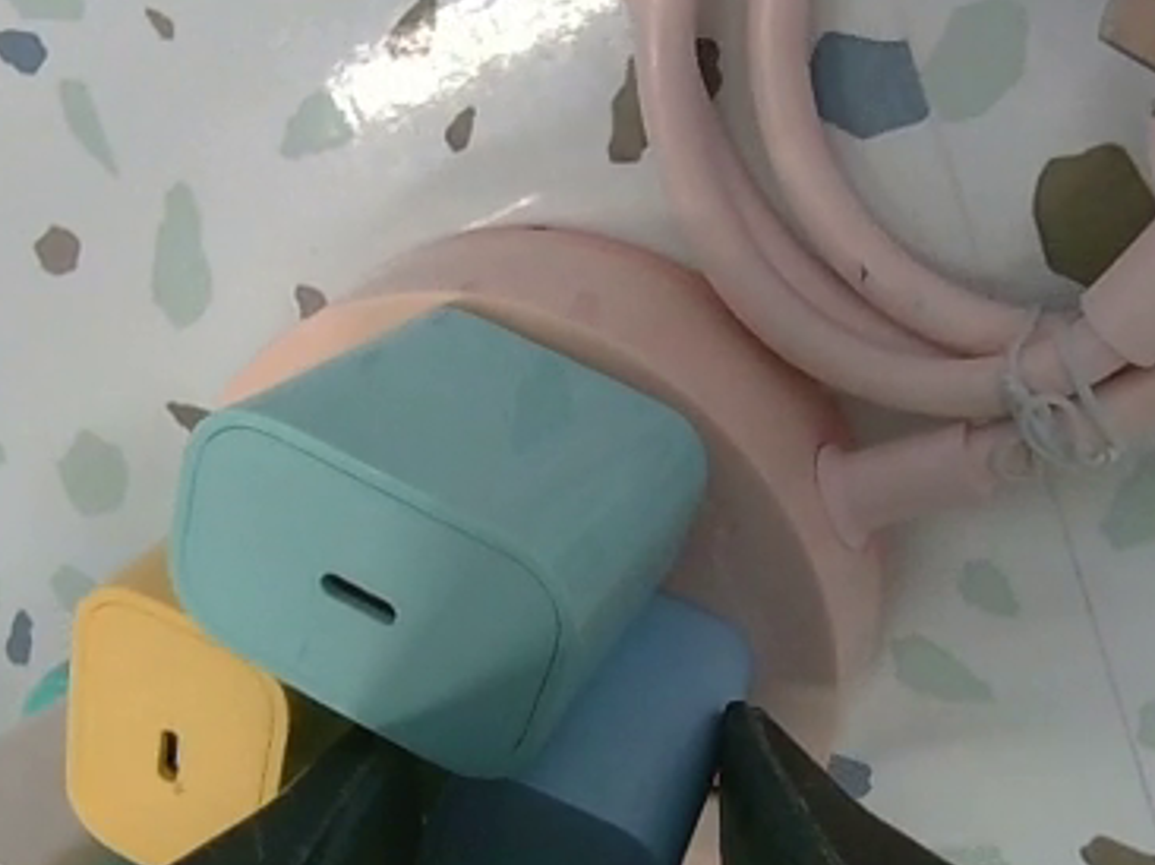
In this frame rotated by 180 degrees, is the yellow plug at [184, 737] to the right or left of the teal plug at [427, 525]?
right
Measuring distance in pixels from the image's bottom edge, which of the teal plug at [427, 525] or the yellow plug at [184, 737] is farther?
the teal plug
If the image is cropped to the columns between its right edge and the teal plug at [427, 525]'s center, is the yellow plug at [184, 737]'s center inside the crop?
no
